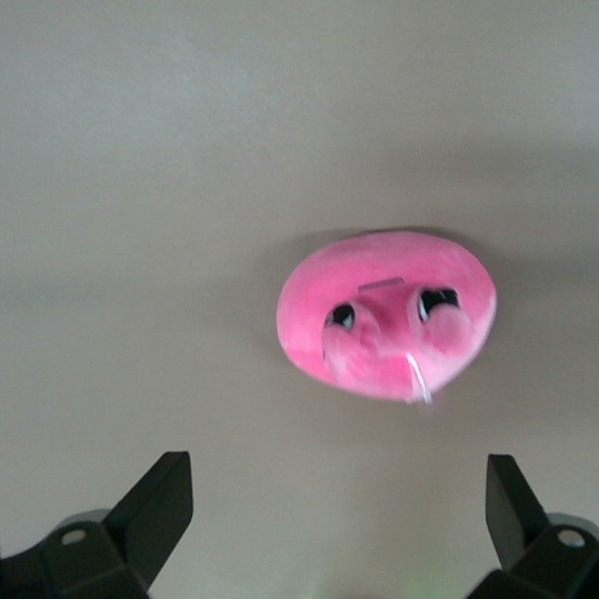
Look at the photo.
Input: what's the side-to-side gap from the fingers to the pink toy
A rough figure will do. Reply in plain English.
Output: 0.02 metres right.
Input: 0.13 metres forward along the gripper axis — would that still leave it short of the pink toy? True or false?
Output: True.
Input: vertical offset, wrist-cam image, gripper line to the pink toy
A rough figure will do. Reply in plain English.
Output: Offset is 0.03 metres up.
